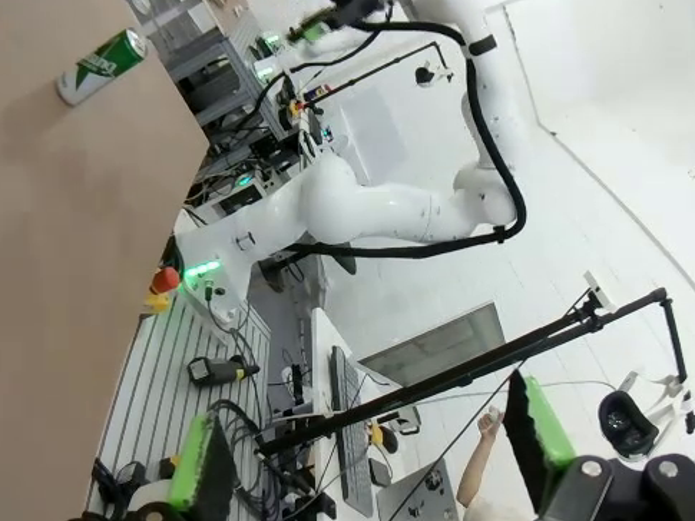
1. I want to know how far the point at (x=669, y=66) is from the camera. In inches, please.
It's about 148.0 in away.
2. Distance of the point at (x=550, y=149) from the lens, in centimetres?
386.4 cm, roughly.
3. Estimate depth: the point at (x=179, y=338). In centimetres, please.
It's roughly 95.4 cm from the lens.
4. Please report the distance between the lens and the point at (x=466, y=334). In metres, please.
1.183 m, roughly.
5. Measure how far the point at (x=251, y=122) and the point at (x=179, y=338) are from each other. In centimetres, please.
190.6 cm or so.
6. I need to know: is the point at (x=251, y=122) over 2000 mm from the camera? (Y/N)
Y
